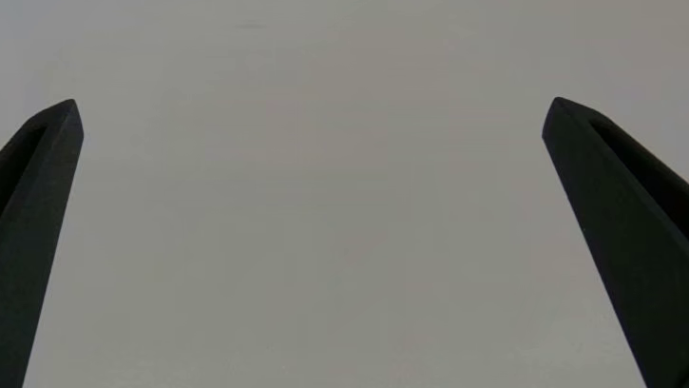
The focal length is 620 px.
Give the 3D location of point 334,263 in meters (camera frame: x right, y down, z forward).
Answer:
(-0.004, 0.024, 0.219)

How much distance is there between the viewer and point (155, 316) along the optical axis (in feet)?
0.65

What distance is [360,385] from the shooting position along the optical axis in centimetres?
18.9

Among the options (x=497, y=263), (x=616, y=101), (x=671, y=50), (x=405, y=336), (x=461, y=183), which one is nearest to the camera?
(x=405, y=336)

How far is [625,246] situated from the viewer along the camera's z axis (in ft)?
0.33

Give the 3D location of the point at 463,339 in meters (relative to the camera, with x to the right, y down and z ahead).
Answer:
(0.037, 0.045, 0.204)

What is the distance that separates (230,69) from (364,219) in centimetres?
11.0

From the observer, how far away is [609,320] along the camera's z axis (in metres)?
0.21

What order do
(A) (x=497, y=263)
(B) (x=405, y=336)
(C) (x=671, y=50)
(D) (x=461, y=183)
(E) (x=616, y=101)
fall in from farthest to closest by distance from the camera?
1. (C) (x=671, y=50)
2. (E) (x=616, y=101)
3. (D) (x=461, y=183)
4. (A) (x=497, y=263)
5. (B) (x=405, y=336)

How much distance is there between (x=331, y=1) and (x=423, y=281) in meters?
0.19

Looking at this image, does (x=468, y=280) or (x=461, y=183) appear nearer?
(x=468, y=280)

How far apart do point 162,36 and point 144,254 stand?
141 millimetres

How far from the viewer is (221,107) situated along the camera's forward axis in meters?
0.27

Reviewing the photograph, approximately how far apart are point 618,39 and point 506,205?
0.486 ft

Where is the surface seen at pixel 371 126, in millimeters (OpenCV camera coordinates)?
(11, -30, 272)

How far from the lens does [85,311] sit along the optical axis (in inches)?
7.73

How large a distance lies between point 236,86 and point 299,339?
134 millimetres

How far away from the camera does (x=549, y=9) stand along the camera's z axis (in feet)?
1.15

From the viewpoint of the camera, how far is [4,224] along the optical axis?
80 mm

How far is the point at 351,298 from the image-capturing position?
21.0 cm

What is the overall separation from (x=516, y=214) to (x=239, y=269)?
10.7cm

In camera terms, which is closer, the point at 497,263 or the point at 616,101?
the point at 497,263

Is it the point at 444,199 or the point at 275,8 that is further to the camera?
the point at 275,8
